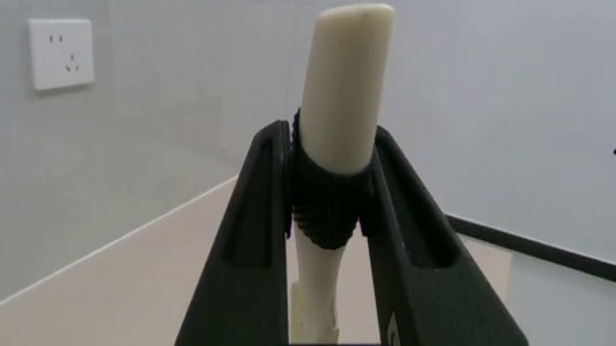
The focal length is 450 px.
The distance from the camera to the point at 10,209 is 22 inches.
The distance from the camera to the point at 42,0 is 22 inches.
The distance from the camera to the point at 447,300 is 3 inches.
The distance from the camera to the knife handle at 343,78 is 3 inches.
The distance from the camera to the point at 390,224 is 3 inches.
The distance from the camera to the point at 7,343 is 20 inches.
